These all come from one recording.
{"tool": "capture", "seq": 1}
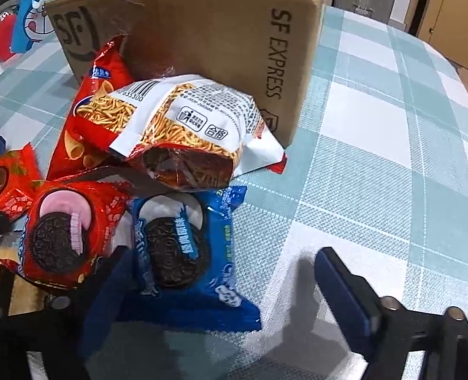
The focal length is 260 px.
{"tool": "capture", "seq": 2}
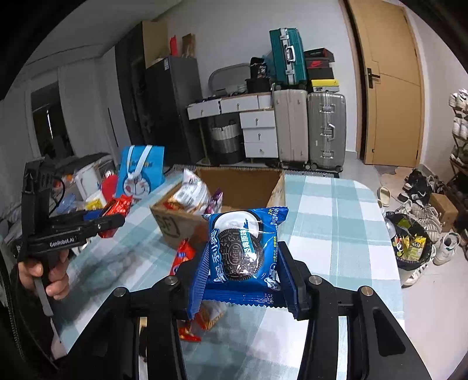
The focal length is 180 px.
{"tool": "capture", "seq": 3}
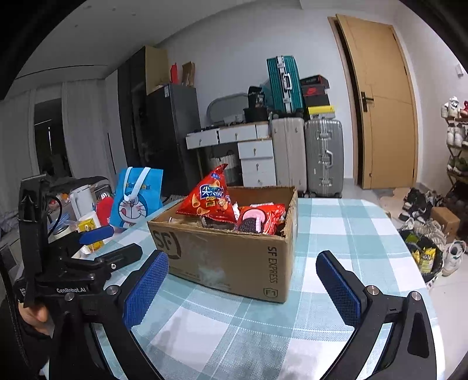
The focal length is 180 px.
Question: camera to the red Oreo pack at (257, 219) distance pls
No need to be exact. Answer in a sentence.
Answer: From where the picture was taken, the red Oreo pack at (257, 219) is about 23 cm away.

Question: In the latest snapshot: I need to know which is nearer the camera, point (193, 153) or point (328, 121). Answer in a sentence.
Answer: For point (193, 153) versus point (328, 121), closer to the camera is point (328, 121).

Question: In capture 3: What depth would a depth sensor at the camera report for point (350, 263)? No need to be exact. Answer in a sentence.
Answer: The depth of point (350, 263) is 23 cm.

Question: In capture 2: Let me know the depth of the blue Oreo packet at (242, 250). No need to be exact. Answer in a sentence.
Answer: Measured from the camera, the blue Oreo packet at (242, 250) is 10 cm away.

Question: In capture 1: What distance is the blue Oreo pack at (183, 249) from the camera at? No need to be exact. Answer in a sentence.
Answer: The blue Oreo pack at (183, 249) lies at roughly 10 cm from the camera.

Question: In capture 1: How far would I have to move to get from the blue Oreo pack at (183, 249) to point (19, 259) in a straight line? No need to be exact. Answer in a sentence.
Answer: The actual distance between the blue Oreo pack at (183, 249) and point (19, 259) is close to 7 cm.

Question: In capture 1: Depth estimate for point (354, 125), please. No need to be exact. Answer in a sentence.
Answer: Along the camera's viewing axis, point (354, 125) is 18 cm out.

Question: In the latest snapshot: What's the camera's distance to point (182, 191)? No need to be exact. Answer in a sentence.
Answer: From where the picture was taken, point (182, 191) is about 225 cm away.

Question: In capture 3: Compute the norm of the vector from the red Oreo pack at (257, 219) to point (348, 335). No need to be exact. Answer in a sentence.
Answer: The straight-line distance between the red Oreo pack at (257, 219) and point (348, 335) is 18 cm.

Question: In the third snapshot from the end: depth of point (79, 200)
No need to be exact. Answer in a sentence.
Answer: The picture puts point (79, 200) at a depth of 11 cm.

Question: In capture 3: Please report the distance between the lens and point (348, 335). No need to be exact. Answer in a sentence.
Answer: The z-distance from the camera to point (348, 335) is 13 cm.

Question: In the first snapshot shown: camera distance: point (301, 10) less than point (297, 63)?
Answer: yes

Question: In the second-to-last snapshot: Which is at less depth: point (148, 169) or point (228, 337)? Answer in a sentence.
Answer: Depth-wise, of point (148, 169) and point (228, 337), the nearer is point (228, 337).

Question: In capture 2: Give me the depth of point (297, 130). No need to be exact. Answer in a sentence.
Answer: The distance from the camera to point (297, 130) comes out to 158 cm.

